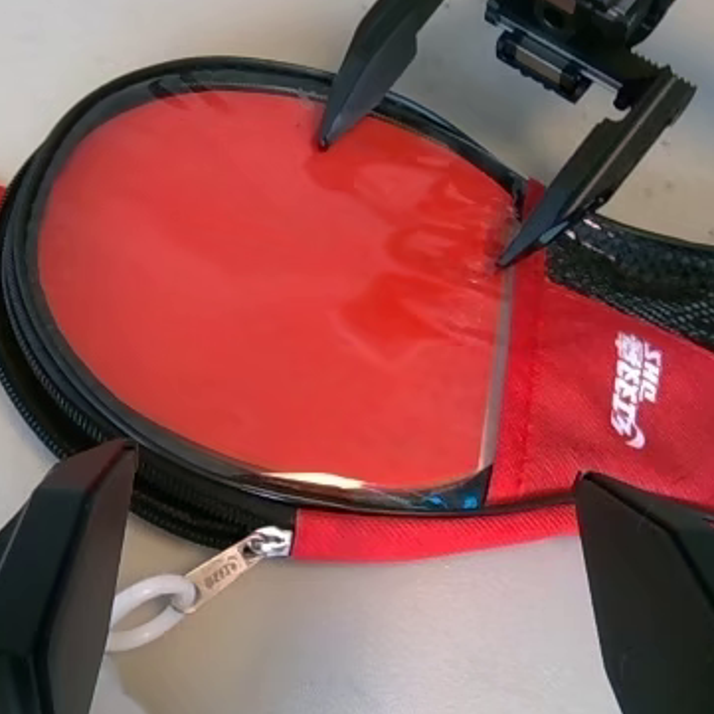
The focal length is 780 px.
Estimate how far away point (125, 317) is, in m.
0.23
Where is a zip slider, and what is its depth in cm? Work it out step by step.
Position in the image: (271, 540)
Endpoints: (170, 604), (288, 532)
Size in the image = √((288 - 170)² + (604 - 532)²) = 138 px
Physical size ≈ 3.8 cm
Distance from the camera = focal length · physical size / size in the image = 780 · 3.8 / 138 = 21.5 cm
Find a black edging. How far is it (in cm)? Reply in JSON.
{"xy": [214, 509], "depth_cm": 21.7}
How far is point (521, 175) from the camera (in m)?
0.32
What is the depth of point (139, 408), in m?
0.22
